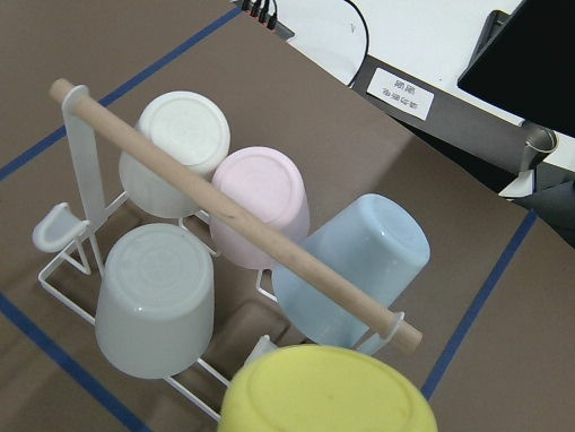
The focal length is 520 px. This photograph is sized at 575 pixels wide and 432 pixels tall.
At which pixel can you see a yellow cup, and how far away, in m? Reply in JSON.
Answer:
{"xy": [322, 421], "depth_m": 0.115}

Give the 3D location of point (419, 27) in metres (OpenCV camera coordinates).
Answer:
(0.208, -0.296, 0.829)

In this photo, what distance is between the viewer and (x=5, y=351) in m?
0.383

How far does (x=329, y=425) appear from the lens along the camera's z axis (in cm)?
11.4

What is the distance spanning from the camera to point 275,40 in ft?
1.956

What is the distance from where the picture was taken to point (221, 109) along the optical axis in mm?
535

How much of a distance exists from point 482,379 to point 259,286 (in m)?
0.211

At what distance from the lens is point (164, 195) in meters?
0.345

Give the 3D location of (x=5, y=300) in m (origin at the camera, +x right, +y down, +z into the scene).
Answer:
(-0.219, 0.065, 0.400)

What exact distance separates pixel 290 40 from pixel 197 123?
474 mm

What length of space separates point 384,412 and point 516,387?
40.4cm

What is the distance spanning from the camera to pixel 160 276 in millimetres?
273

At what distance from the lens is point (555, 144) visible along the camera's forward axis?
2.299ft

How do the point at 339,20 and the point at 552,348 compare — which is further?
the point at 339,20

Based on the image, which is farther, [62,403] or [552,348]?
[552,348]

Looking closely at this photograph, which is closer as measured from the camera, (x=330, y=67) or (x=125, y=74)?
(x=125, y=74)

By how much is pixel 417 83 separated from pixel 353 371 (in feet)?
1.956

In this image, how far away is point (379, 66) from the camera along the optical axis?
0.666 m
